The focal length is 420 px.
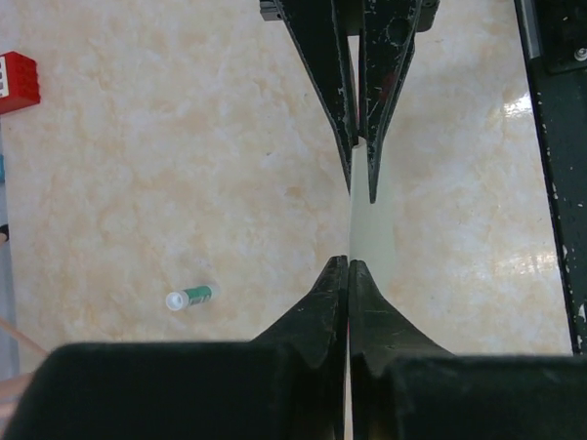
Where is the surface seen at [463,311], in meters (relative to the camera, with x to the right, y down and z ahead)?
(0.184, 0.100, 0.439)

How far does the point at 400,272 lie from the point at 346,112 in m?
0.336

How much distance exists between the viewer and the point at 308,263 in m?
0.497

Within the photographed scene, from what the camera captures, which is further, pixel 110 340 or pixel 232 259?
pixel 110 340

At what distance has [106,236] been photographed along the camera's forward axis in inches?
23.21

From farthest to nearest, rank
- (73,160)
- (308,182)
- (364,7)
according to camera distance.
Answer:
(73,160), (308,182), (364,7)

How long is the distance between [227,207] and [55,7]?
393 mm

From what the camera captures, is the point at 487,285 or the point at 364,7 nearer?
the point at 364,7

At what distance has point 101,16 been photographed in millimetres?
606

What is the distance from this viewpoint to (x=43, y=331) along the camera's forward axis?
2.029 feet

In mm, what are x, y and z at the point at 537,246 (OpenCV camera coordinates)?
(257, 28, 415)

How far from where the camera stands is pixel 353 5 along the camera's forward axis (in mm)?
132

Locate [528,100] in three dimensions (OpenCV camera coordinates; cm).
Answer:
(25.2, -12.9, 42.2)

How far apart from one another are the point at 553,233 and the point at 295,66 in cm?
34.9

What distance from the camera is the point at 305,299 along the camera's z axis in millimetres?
104

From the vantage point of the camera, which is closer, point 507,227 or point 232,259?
point 507,227

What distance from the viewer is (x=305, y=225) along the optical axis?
1.641 feet

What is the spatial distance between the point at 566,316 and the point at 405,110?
0.917ft

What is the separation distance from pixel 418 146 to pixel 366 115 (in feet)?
1.067

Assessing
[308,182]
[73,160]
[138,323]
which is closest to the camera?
[308,182]

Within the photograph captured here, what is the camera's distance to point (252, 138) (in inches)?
20.69

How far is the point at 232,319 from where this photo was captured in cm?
52.7

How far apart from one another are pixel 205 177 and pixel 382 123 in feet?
1.352
